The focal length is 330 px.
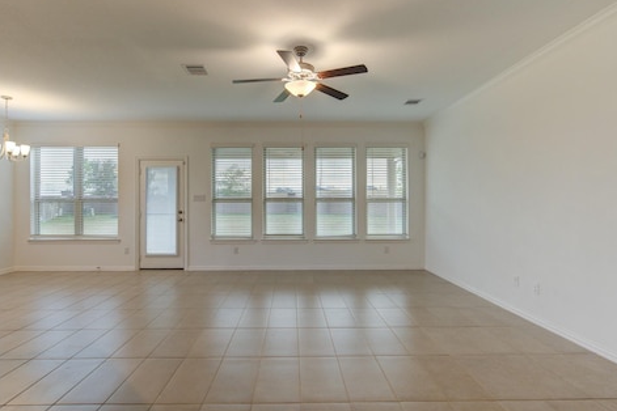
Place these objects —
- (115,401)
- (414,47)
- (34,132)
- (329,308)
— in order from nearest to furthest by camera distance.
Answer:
(115,401) → (414,47) → (329,308) → (34,132)

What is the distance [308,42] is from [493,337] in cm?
328

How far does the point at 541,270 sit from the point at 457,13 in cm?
266

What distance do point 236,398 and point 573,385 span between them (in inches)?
92.5

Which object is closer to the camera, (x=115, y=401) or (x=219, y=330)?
(x=115, y=401)

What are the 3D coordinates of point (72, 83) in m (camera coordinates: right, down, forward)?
(-2.93, -1.52, 3.93)

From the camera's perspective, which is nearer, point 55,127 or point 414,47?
point 414,47

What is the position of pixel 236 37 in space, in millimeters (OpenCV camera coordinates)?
(-648, -1498, 2888)

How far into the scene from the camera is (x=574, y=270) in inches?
125

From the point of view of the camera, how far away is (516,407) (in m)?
2.20

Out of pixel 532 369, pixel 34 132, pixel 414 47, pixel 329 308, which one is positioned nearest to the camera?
pixel 532 369

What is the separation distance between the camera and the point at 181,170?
6123 mm

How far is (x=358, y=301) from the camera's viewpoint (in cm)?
434

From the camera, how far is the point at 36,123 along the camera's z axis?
19.3 ft

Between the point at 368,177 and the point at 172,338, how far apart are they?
4423 mm

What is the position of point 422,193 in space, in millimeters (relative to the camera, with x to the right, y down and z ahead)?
(2120, -244, 6367)

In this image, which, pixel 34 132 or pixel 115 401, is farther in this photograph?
pixel 34 132

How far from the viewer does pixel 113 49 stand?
3.07 metres

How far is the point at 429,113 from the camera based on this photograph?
576 centimetres

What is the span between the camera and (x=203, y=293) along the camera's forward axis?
463 cm

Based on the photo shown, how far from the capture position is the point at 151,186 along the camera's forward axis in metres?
6.13

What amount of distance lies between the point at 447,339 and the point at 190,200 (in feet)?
15.7

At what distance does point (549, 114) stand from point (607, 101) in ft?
1.91
